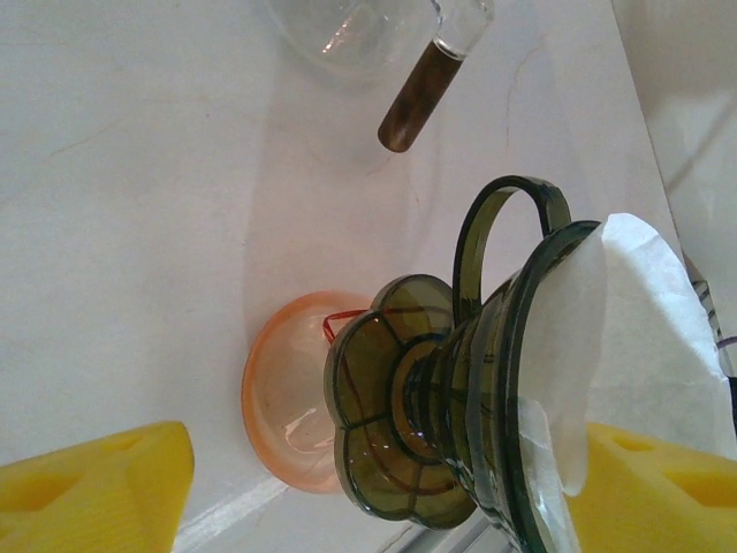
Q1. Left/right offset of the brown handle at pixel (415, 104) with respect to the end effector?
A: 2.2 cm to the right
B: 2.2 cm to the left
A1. A

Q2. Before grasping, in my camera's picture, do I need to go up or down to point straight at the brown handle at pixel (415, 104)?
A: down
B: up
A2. B

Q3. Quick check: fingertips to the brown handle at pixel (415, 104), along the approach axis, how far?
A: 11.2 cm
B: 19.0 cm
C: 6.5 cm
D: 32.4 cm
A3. B

